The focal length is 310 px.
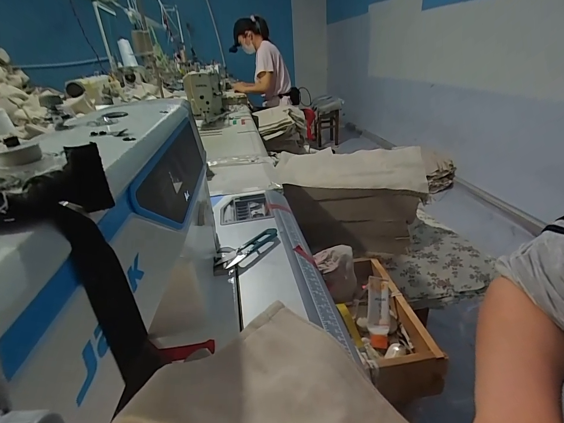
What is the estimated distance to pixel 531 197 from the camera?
6.320 ft

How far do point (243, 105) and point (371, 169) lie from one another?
1.006 meters

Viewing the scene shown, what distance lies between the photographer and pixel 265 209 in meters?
0.603

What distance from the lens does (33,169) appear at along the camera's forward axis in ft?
0.505

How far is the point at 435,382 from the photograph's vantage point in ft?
1.920

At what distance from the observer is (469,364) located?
1.140 m

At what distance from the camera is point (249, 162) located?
33.54 inches

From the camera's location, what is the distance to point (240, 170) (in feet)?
2.786

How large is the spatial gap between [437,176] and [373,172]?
4.774 feet

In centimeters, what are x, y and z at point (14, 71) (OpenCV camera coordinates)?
(-121.9, -63.8, 142.0)

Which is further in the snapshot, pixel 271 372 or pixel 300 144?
pixel 300 144

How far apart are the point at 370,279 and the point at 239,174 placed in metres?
0.424

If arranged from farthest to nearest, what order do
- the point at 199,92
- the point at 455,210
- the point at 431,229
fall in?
the point at 455,210 → the point at 199,92 → the point at 431,229

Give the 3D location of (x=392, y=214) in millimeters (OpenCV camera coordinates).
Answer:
(316, 8, 891)

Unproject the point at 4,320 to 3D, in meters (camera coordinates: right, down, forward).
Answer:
(-0.076, 0.030, 0.086)

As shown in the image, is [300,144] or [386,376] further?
[300,144]

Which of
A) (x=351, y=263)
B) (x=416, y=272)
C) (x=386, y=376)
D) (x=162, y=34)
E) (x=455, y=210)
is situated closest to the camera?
(x=386, y=376)

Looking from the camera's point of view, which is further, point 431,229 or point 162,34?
point 162,34

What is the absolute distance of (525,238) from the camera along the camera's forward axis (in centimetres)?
161.2

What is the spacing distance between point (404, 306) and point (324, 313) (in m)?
0.385

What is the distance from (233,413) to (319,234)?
73.7 cm

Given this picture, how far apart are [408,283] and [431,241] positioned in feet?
0.661

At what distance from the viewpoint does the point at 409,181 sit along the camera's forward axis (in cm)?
83.7
